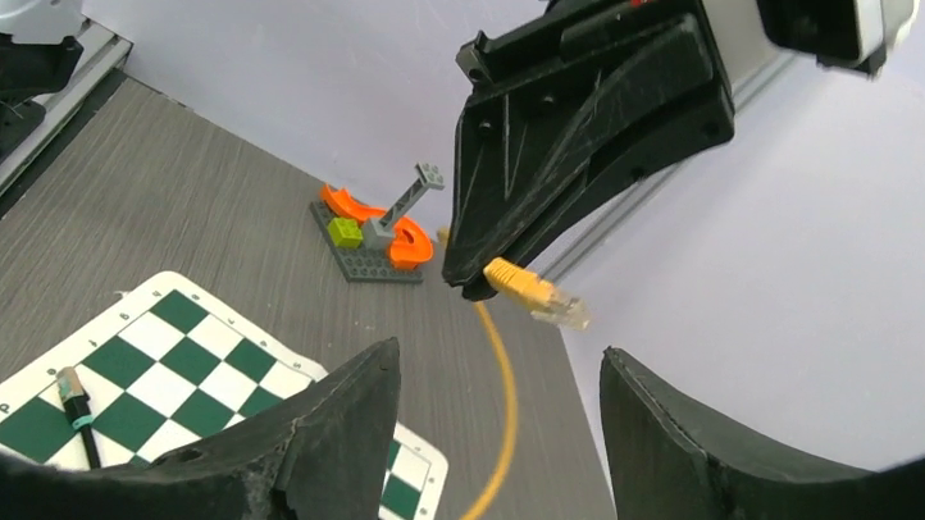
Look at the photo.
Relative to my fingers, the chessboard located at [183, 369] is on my left.
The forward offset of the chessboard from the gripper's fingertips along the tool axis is 15.8 cm.
